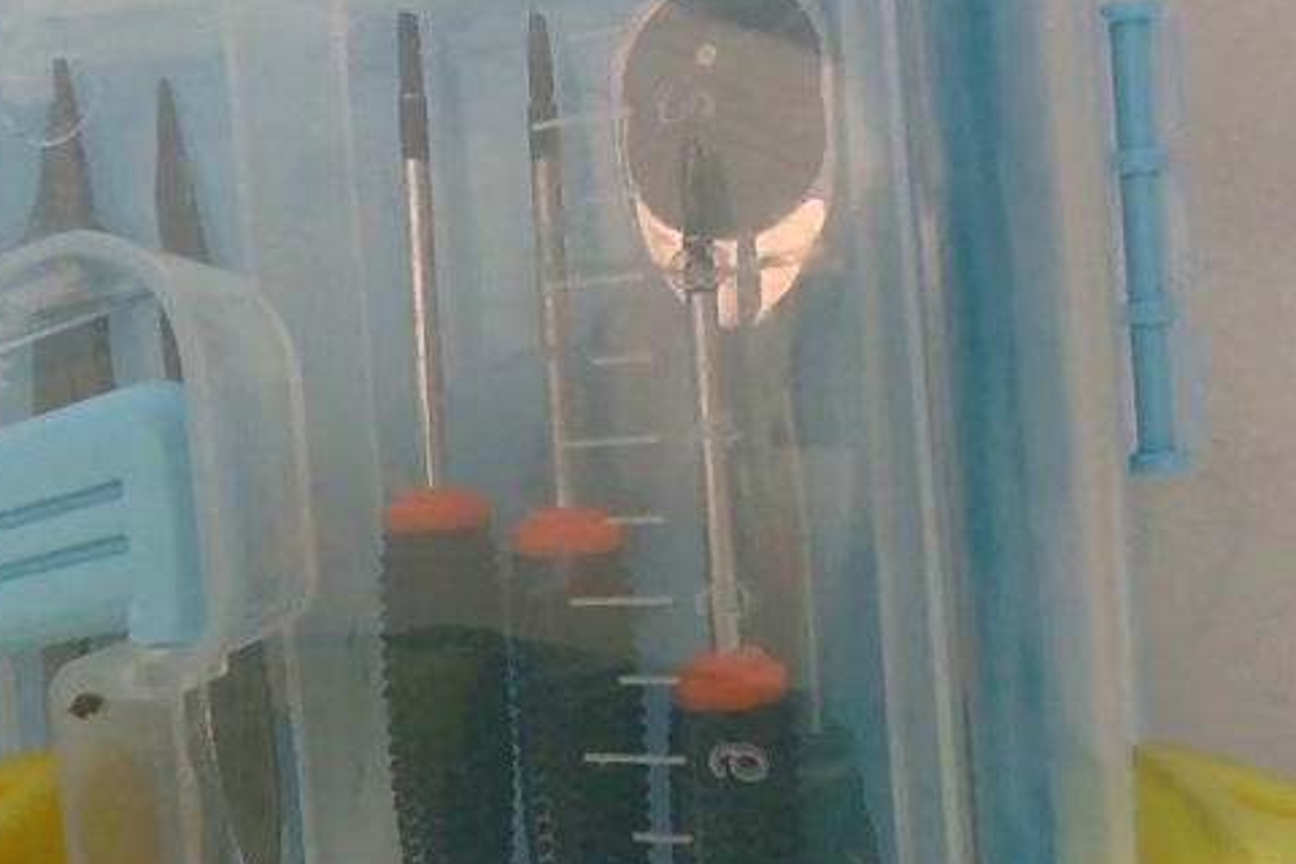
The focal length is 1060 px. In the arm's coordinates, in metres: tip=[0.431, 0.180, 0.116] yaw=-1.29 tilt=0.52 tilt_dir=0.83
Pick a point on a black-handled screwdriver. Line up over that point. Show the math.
Black-handled screwdriver: at (449, 711)
Where the gripper would land: (632, 781)
Offset right in the image ~ -0.017 m
Offset up in the image ~ 0.006 m
Image right, in the arm's axes = (cos(yaw), sin(yaw)) = (cos(-1.29), sin(-1.29)) = (0.277, -0.961)
Image up, in the arm's axes = (-sin(yaw), cos(yaw)) = (0.961, 0.277)
Move = offset right * image right + offset up * image up = -0.017 * (0.277, -0.961) + 0.006 * (0.961, 0.277) = (0.001, 0.018) m
Target = tip + move = (0.431, 0.180) + (0.001, 0.018) = (0.432, 0.198) m
Length of the move = sqrt(0.001**2 + 0.018**2) = 0.018 m
Lined up already (within 0.02 m)? 0.018 < 0.02, so yes
